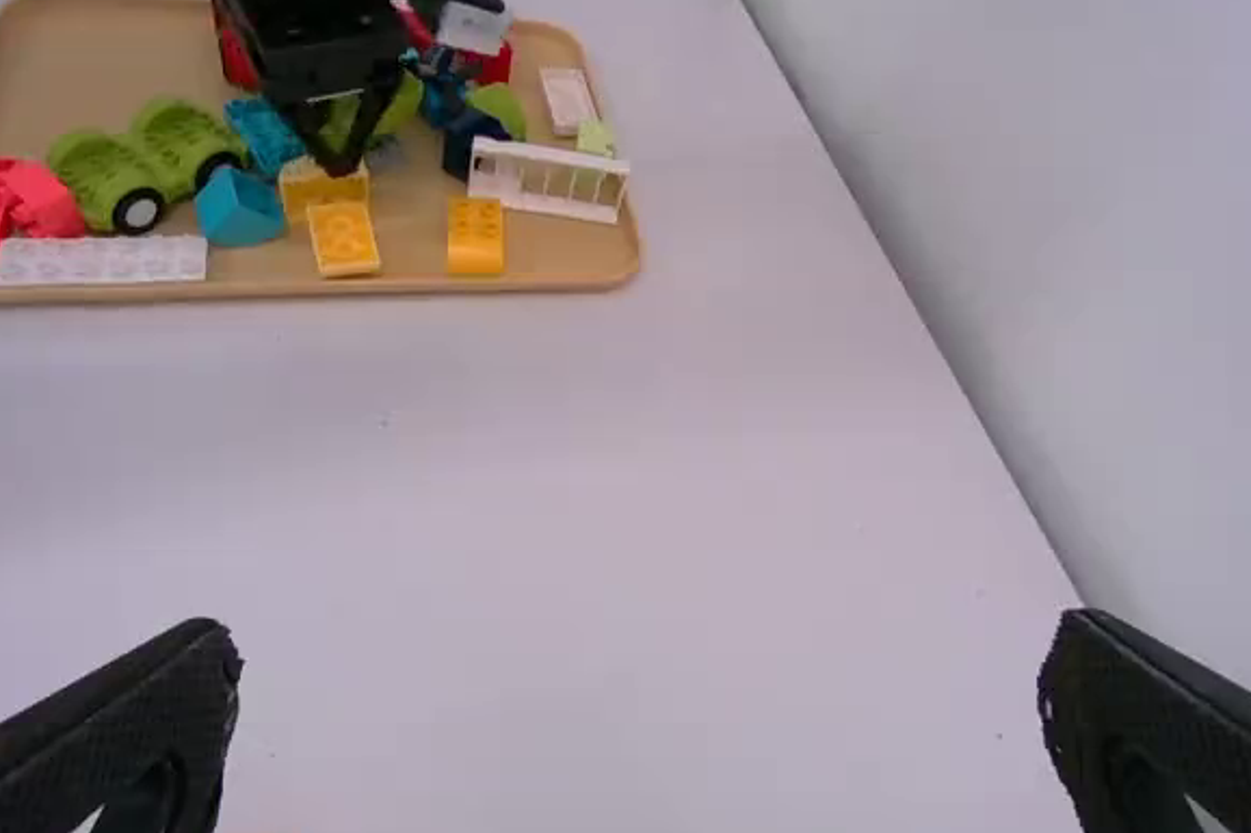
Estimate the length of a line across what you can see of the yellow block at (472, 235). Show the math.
Actual size ≈ 3.1 cm
Endpoints: (449, 235), (503, 235)
Size in pixels = 503 - 449 = 54 px
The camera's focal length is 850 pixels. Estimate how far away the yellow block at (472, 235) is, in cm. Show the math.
Distance = focal length * actual size / size in pixels = 850 * 3.1 / 54 = 48.8 cm
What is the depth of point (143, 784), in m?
0.082
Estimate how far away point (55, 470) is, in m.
0.375
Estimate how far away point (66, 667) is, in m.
0.329
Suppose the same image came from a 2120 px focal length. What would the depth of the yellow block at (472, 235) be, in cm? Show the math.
Distance = focal length * actual size / size in pixels = 2120 * 3.1 / 54 = 121.7 cm
